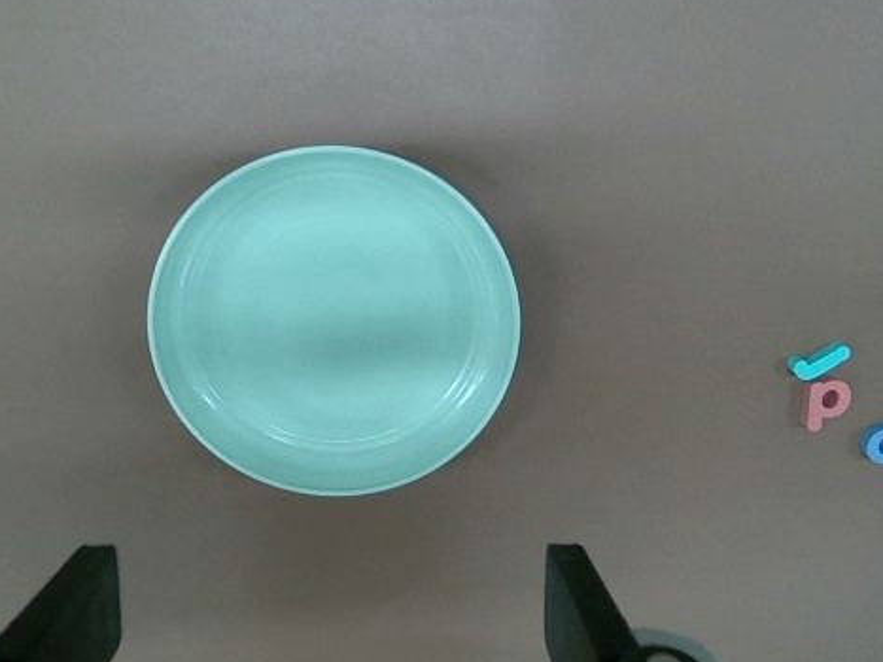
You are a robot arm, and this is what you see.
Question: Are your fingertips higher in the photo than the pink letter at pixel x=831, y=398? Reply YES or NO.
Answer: NO.

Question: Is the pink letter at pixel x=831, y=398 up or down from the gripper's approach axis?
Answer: Down.

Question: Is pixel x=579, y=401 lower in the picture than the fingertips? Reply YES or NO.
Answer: NO.

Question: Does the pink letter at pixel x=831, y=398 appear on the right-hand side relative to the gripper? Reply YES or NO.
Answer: YES.

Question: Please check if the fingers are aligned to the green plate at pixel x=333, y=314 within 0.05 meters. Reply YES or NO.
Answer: YES.

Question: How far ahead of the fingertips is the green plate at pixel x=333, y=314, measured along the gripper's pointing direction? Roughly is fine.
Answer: 25 centimeters.

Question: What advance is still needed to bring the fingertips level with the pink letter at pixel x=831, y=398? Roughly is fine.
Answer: 27 centimeters.

